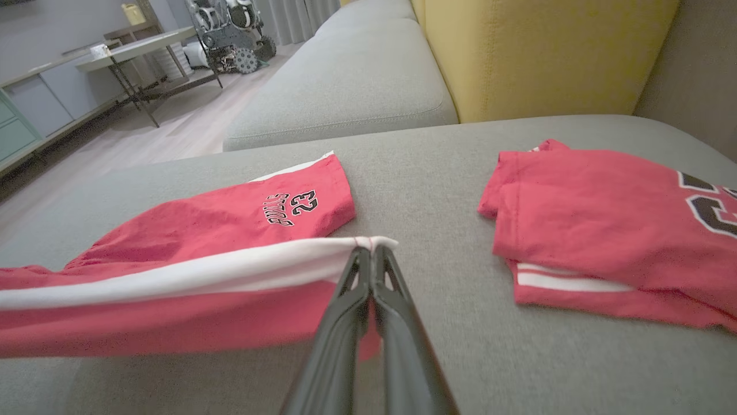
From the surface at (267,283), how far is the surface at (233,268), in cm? 1.8 centimeters
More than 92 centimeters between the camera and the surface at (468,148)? no
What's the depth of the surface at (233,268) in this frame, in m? 0.142 meters
